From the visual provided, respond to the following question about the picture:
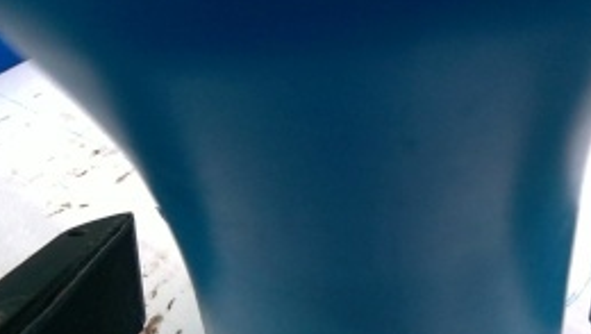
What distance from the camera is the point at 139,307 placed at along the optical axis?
94 mm

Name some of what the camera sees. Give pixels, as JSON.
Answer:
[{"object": "bottle", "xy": [373, 251]}]

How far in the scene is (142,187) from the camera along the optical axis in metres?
0.238

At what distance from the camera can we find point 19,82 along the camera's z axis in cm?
34.8

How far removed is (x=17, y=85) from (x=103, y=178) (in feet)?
0.480

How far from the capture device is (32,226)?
0.752 feet

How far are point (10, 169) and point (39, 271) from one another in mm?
225

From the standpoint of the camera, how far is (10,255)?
21.7cm

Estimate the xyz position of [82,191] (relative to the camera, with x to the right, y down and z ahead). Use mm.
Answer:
(-102, 12, 243)

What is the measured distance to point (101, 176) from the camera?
25.0 cm

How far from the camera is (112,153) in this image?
0.264 m

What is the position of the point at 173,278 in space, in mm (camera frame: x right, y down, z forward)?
(-47, 43, 191)

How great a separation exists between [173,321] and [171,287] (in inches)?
0.63

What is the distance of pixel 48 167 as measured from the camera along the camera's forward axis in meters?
0.264
